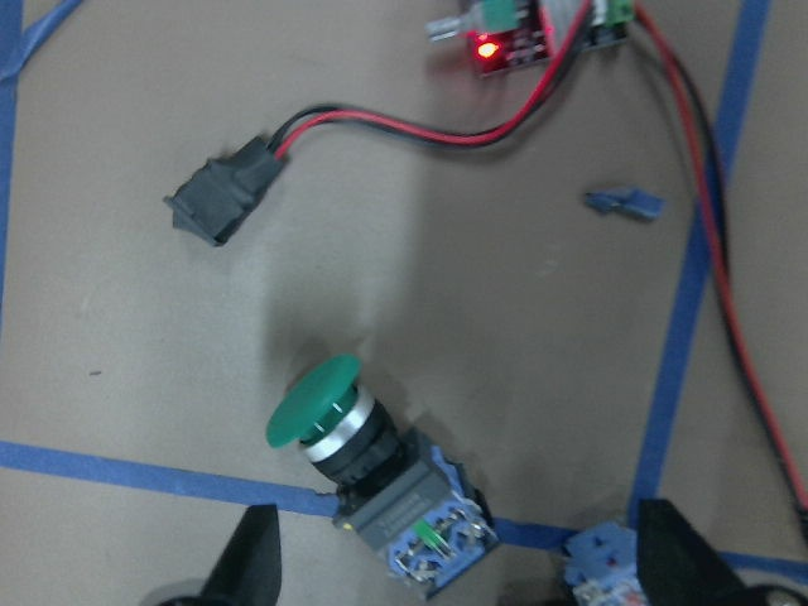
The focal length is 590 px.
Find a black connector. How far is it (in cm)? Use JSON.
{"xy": [225, 190], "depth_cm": 18.3}
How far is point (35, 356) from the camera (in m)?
0.205
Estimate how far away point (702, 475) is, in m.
0.220
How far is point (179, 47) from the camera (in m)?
0.190
